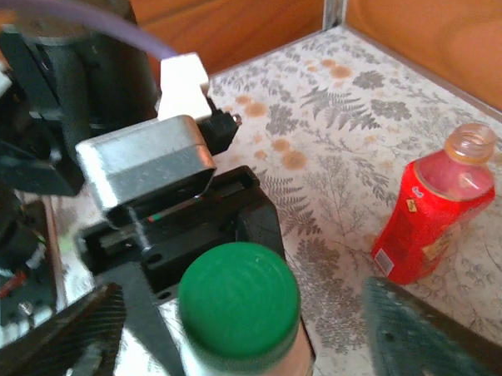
fingertips to the bottle at (447, 185)	22.9 centimeters
